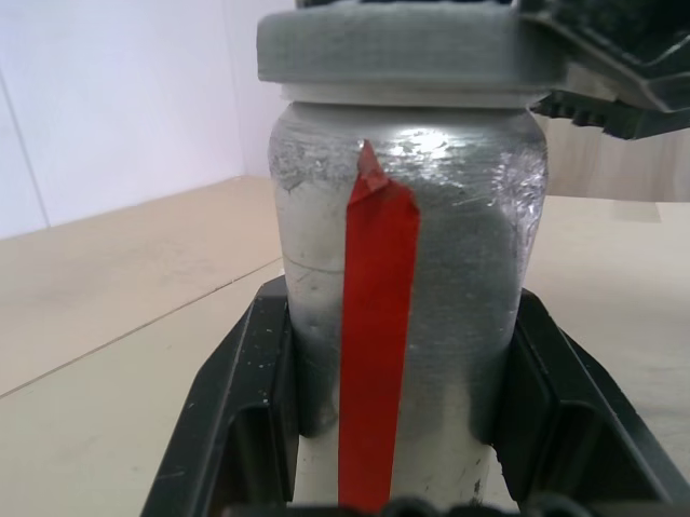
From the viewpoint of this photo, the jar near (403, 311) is 6cm away.
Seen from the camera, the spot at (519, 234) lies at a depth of 6cm.
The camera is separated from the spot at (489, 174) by 6cm.
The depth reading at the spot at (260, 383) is 6cm.
